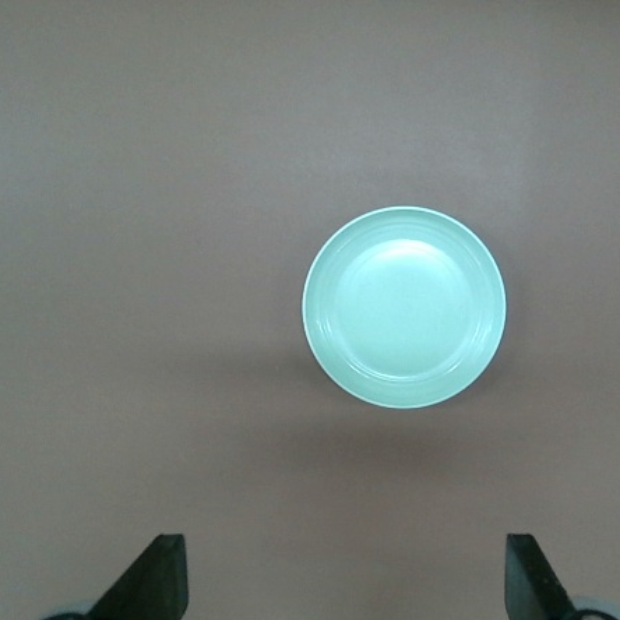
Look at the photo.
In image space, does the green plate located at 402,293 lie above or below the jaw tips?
The green plate located at 402,293 appears above the jaw tips in the picture.
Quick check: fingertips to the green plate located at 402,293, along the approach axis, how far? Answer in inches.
About 15.2 in.
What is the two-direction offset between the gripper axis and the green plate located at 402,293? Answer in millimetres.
The gripper should go 31 mm to the right and 76 mm up.
